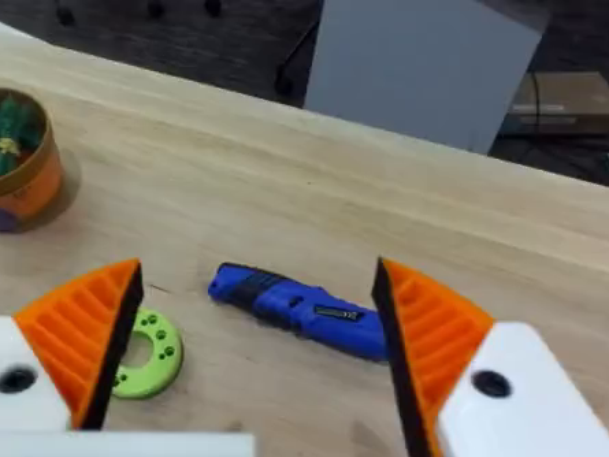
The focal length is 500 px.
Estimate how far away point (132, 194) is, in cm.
59.1
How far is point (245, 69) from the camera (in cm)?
187.2
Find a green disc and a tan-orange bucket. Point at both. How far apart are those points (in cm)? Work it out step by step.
Green disc: at (141, 381), depth ≈ 47.1 cm
Tan-orange bucket: at (2, 203), depth ≈ 52.2 cm
Gap across the image ≈ 23.2 cm
Depth gap = 52.2 − 47.1 = 5.1 cm
Total distance = √(gap across the image² + depth gap²) = √(23.2² + 5.1²) = 23.8 cm
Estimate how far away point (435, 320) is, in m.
0.145
